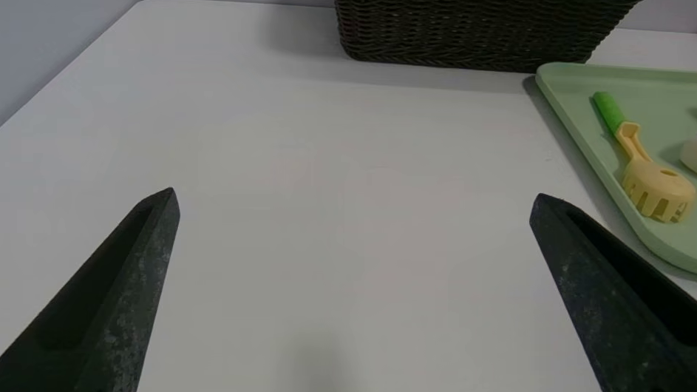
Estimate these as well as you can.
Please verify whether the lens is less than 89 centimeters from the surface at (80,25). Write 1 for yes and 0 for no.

1

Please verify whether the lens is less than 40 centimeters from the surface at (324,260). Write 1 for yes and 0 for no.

1

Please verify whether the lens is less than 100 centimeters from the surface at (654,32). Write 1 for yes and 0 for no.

1

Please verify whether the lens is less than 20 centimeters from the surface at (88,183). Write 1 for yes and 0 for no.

0

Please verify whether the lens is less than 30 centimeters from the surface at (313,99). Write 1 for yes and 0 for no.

0

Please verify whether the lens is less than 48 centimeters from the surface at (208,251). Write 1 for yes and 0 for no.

1

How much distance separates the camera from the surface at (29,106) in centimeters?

35.2 centimeters

